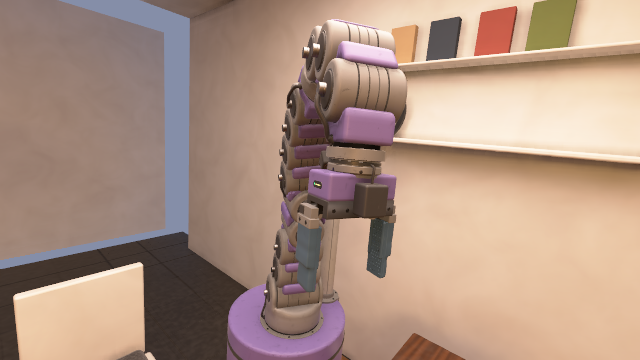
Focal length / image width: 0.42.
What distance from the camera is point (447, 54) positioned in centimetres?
141.9

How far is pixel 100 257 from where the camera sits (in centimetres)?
315.7

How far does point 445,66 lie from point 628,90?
2.244 ft

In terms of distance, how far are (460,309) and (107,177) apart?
4.005 meters

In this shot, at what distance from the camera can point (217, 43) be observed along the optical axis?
2.817 meters

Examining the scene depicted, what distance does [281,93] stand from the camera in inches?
89.54

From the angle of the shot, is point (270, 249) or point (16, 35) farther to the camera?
point (16, 35)

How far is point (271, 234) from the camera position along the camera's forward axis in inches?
97.82

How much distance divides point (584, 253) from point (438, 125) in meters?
0.828

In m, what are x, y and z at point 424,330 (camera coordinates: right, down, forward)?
(0.607, 0.875, 1.642)

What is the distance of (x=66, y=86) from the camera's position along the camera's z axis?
10.140ft

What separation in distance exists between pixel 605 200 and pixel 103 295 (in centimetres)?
207.1

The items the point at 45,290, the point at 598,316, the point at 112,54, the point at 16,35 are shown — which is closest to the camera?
the point at 45,290

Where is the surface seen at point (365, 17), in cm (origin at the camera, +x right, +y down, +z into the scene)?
(28.1, -100.2, 174.3)

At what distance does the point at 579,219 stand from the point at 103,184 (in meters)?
4.415

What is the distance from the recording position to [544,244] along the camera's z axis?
125.5 cm

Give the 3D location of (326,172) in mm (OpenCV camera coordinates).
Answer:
(7, -8, 303)

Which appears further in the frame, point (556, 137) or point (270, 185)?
point (270, 185)

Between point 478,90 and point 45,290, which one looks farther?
point 478,90

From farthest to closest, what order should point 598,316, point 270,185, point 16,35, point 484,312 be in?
point 16,35, point 270,185, point 484,312, point 598,316

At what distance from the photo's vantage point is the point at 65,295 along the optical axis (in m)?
1.077

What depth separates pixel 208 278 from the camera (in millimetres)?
2911

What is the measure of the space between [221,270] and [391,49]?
10.482 ft
